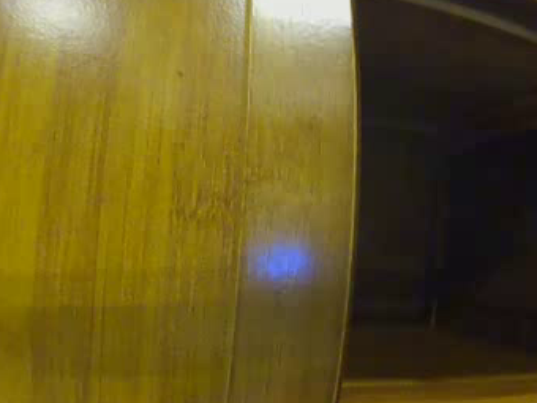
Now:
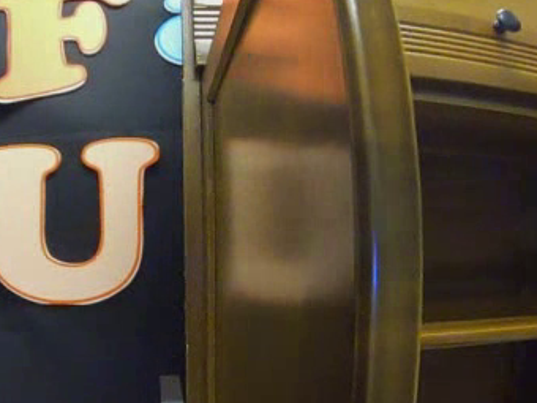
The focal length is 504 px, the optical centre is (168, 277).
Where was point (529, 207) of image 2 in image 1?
[449, 202]
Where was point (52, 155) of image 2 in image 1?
out of view
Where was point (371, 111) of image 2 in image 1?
moved
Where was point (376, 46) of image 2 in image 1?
moved
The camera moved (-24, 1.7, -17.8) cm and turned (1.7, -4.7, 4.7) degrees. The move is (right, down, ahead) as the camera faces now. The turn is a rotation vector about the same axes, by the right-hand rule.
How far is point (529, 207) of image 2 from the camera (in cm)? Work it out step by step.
In image 1: (449, 202)
Lens distortion: too large to triangulate
Depth by eye ≈ 69.4 cm
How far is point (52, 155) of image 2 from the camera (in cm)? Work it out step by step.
In image 1: out of view, so can't triangulate
Depth by eye ≈ 84.0 cm
